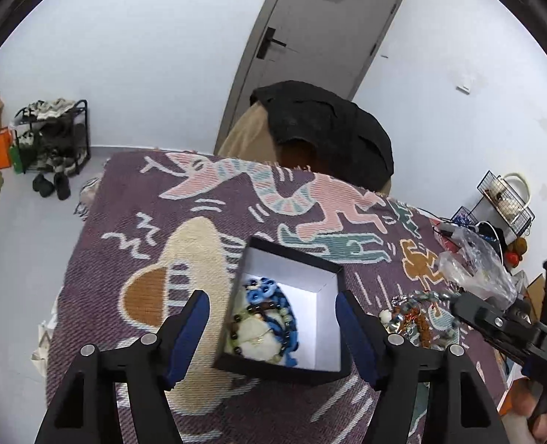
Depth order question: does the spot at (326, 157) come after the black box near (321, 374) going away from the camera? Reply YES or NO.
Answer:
YES
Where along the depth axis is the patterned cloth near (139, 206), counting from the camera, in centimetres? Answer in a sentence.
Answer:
I'd say 25.8 cm.
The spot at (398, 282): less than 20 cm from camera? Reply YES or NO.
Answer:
NO
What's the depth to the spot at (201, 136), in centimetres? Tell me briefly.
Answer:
Roughly 151.8 cm from the viewpoint.
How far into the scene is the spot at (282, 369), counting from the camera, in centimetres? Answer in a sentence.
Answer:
I'd say 13.6 cm.
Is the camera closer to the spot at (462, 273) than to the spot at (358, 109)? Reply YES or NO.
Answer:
YES
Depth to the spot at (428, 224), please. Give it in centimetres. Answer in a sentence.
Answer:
The camera is 54.2 cm from the spot at (428, 224).
